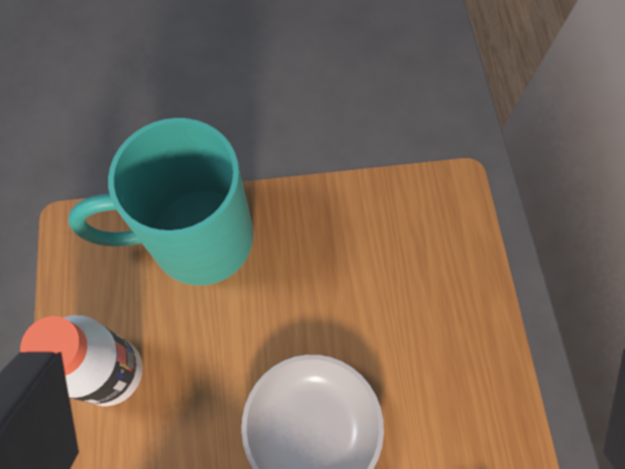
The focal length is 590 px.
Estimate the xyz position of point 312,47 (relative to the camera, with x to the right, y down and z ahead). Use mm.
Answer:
(-1, -153, 486)

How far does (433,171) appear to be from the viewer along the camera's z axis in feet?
1.464

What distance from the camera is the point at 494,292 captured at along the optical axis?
414 mm

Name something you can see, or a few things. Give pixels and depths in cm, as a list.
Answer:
- mug (174, 195): 42.6 cm
- bottle (88, 358): 31.4 cm
- bowl (312, 417): 37.9 cm

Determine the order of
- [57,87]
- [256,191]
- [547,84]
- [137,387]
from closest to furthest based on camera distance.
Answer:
[137,387], [256,191], [57,87], [547,84]

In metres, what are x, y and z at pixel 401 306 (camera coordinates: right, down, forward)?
(0.061, 0.049, 0.410)

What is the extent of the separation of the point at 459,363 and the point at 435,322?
0.101ft

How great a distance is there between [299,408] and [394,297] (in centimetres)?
9.9

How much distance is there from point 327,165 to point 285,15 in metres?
0.145

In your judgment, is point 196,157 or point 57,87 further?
point 57,87

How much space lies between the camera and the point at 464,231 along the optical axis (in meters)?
0.430

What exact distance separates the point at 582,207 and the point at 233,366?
81.8 centimetres

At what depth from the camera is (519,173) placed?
1.259 meters

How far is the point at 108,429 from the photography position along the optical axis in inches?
14.92

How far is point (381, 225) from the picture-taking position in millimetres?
431

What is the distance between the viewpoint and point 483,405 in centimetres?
38.7

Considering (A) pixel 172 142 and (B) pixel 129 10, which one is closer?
(A) pixel 172 142

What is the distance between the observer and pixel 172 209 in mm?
429
